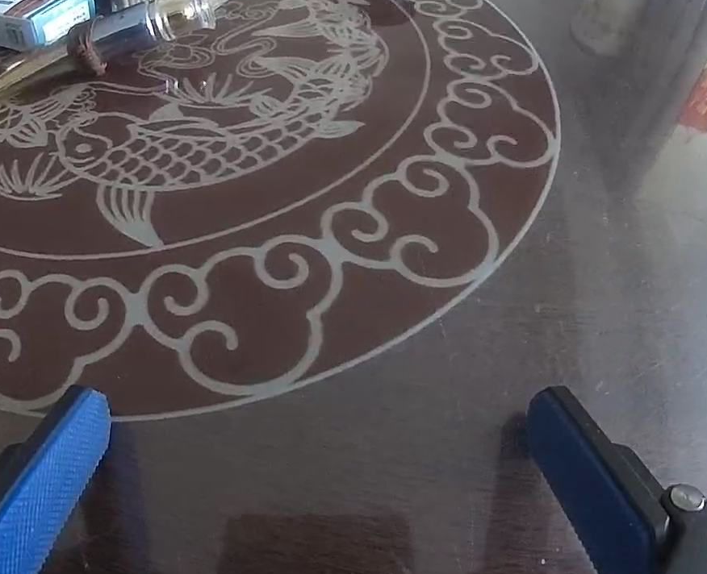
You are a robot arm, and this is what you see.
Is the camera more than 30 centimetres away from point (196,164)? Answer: no
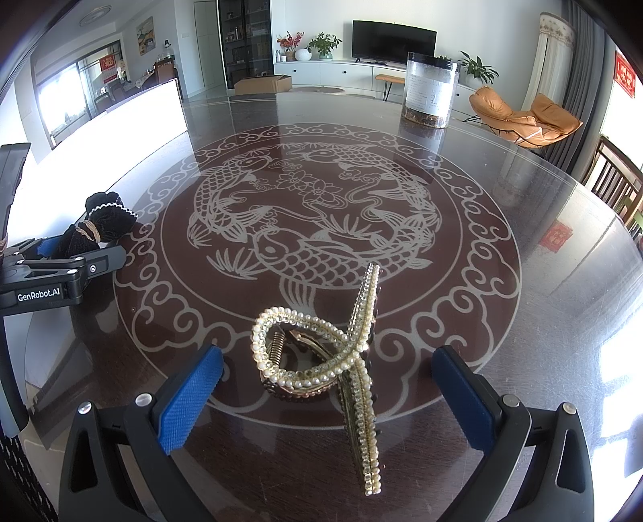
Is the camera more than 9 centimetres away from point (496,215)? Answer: yes
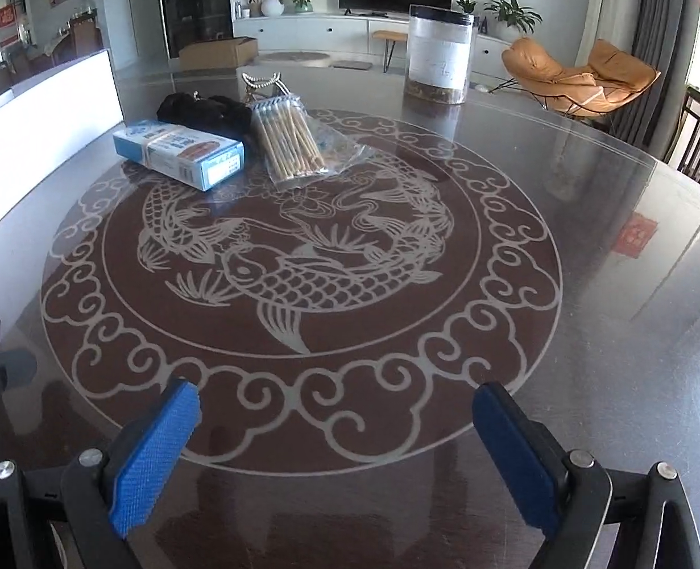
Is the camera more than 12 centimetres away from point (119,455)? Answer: no
